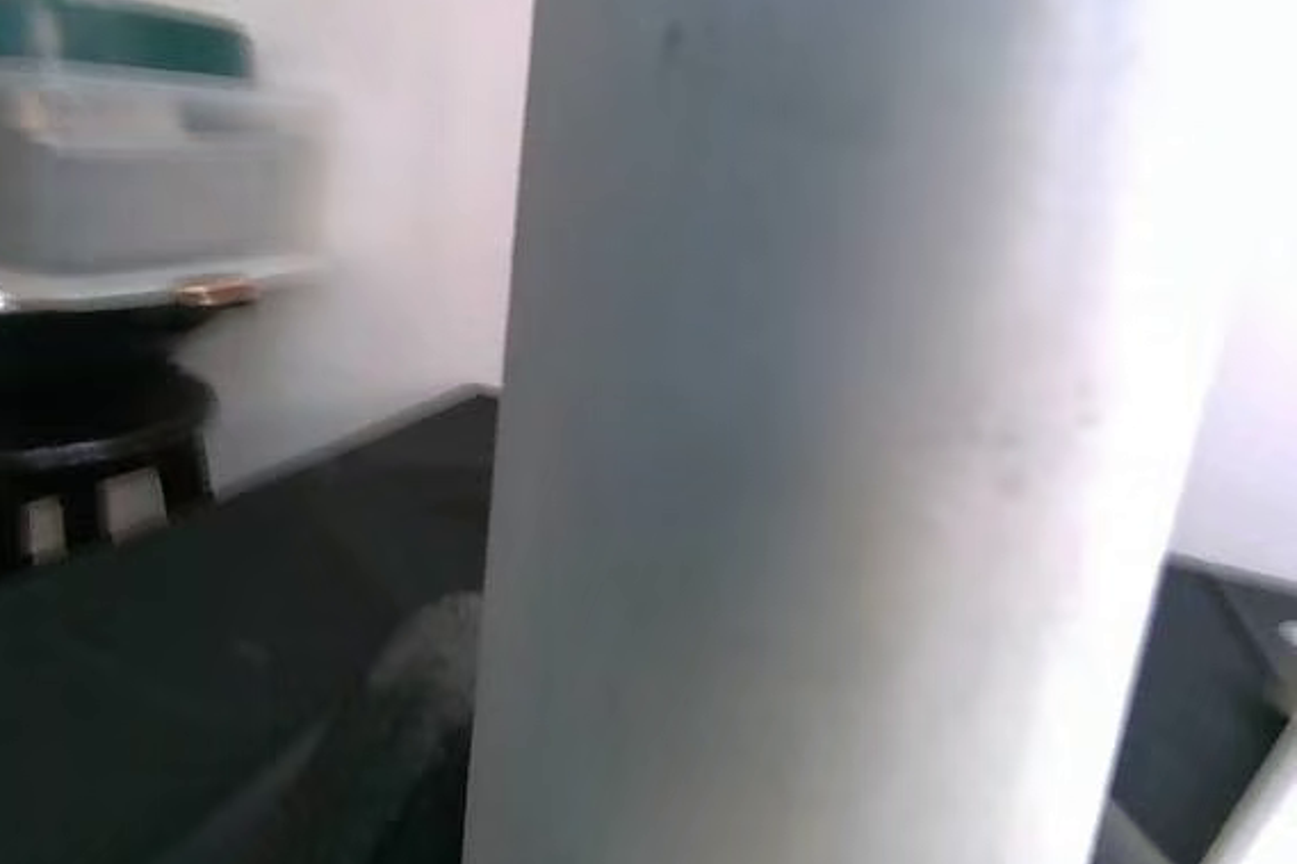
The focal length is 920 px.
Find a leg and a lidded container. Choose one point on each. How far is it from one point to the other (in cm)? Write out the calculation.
Leg: pixel (819, 370), depth ≈ 5.2 cm
Lidded container: pixel (67, 167), depth ≈ 62.5 cm
Gap in the image plane ≈ 37.5 cm
Depth gap = 62.5 − 5.2 = 57.3 cm
Total distance = √(gap in the image plane² + depth gap²) = √(37.5² + 57.3²) = 68.5 cm
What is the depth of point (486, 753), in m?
0.065
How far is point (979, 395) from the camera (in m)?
0.051
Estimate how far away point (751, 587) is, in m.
0.054
